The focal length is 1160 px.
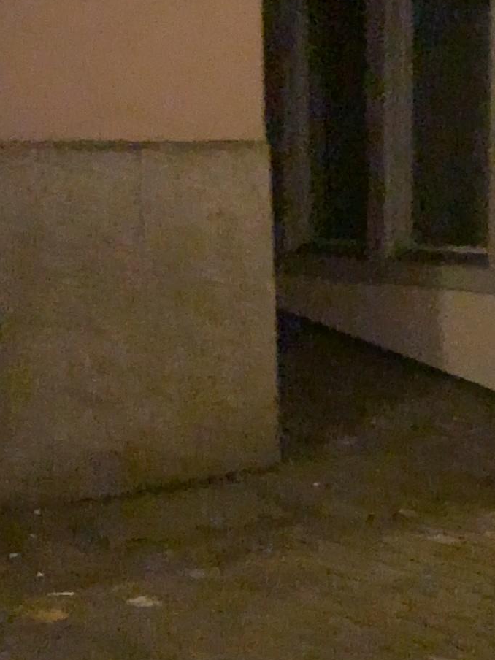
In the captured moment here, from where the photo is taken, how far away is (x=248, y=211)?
496cm

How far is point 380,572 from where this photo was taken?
379 cm

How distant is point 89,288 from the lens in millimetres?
4635

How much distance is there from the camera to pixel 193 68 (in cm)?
479

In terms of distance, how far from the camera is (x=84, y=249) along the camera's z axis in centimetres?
461

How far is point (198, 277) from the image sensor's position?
4.87 meters

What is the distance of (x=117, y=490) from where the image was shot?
4698 mm

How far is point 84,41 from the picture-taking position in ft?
14.9

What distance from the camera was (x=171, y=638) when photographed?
327cm
